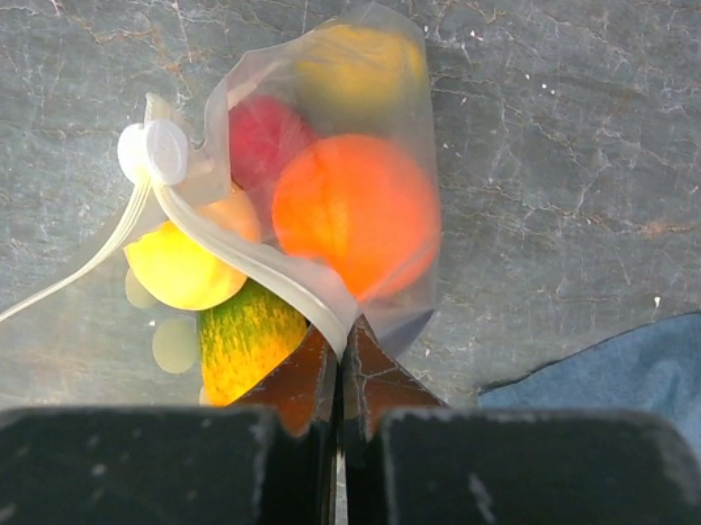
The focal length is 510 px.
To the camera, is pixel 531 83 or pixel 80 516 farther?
pixel 531 83

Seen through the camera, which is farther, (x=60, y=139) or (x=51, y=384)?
(x=51, y=384)

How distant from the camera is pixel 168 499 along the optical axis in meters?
0.031

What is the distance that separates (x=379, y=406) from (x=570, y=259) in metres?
0.338

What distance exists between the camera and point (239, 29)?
1.088 ft

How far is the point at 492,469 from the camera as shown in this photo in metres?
0.032

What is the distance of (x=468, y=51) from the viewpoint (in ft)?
1.115

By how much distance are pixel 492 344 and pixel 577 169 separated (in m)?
0.143

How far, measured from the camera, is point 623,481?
0.104 feet

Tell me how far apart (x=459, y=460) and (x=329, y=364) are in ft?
0.236

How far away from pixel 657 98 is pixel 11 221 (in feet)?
1.514

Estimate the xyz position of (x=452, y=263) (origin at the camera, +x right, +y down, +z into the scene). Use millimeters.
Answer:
(75, 1, 375)

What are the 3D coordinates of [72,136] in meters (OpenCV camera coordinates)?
(-0.190, -0.086, 0.345)

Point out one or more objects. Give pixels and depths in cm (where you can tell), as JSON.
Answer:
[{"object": "zip-top bag", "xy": [60, 346], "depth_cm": 37.7}, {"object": "zipper", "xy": [257, 267]}]

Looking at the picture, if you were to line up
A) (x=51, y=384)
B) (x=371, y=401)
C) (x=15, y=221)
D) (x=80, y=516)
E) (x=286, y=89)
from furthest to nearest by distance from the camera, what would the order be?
(x=51, y=384) → (x=15, y=221) → (x=286, y=89) → (x=371, y=401) → (x=80, y=516)

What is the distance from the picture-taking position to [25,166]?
0.348 meters

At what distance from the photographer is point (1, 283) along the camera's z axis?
36.8 cm

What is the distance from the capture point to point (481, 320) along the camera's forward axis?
387 millimetres
